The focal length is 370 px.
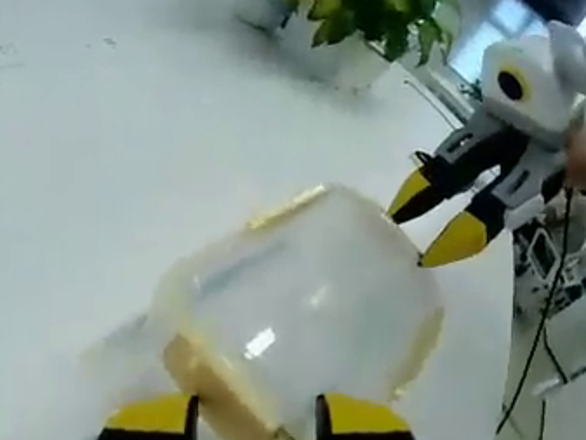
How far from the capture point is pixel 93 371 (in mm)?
150

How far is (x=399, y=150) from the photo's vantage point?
641mm

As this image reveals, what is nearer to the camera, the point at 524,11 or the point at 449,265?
the point at 449,265

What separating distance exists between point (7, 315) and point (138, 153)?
163mm

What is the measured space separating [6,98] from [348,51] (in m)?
0.505

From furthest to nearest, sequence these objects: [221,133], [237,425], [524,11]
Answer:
[524,11] > [221,133] > [237,425]

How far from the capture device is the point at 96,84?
11.33 inches

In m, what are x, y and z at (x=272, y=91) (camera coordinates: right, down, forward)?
(-0.027, -0.178, 0.486)

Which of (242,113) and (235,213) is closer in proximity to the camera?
(235,213)

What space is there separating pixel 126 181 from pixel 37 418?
0.170m

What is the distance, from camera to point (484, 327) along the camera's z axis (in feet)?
1.357

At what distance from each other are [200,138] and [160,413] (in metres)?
0.271

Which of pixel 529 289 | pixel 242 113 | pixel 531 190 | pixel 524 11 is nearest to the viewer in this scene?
pixel 531 190

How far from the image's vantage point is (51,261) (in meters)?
0.170

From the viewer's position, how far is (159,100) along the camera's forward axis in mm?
325

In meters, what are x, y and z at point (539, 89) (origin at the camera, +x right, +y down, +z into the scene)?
(0.164, -0.085, 0.189)

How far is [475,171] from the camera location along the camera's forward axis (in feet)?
0.860

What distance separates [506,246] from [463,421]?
568mm

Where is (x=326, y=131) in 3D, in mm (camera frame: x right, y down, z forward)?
(46, -122, 496)

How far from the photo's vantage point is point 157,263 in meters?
0.214

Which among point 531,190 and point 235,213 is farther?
point 235,213

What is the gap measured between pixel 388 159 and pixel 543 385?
3.225 metres

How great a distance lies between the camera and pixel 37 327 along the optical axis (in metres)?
0.144
